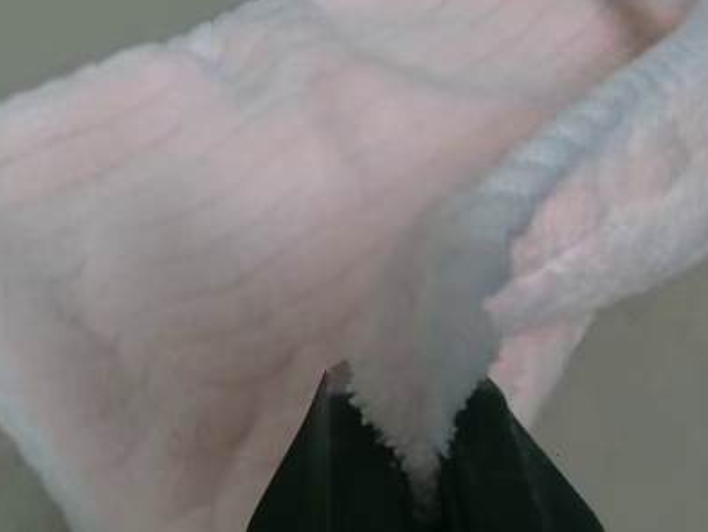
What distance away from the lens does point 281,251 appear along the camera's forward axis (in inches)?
6.04

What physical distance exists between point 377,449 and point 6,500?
104 millimetres

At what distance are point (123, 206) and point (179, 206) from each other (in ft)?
0.042

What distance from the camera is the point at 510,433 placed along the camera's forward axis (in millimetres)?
68

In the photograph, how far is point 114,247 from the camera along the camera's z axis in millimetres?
153

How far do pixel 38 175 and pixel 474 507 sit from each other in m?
0.139

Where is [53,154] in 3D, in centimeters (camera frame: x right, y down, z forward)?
(-7.1, -2.6, 16.7)

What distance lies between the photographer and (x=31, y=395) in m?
0.135

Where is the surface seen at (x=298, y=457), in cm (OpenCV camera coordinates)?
(-0.5, 1.8, 6.6)

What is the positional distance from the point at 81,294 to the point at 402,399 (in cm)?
9.8

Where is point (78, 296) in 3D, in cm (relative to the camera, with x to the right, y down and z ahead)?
(-5.8, 0.6, 14.6)

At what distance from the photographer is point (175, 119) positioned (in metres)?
0.177

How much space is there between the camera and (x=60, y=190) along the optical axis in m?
0.162

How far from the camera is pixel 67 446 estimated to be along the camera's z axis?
0.430 feet

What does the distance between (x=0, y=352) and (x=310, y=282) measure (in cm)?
6.5

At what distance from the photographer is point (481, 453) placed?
6.6 centimetres

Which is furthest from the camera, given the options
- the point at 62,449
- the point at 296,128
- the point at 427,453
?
the point at 296,128

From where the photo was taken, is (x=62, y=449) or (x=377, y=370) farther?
(x=62, y=449)

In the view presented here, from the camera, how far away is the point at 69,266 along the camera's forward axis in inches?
5.92

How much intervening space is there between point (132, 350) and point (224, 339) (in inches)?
0.73

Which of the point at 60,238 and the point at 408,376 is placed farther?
the point at 60,238

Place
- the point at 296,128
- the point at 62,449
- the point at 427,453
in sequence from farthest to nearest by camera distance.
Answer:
1. the point at 296,128
2. the point at 62,449
3. the point at 427,453

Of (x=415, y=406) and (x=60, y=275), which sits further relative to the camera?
(x=60, y=275)
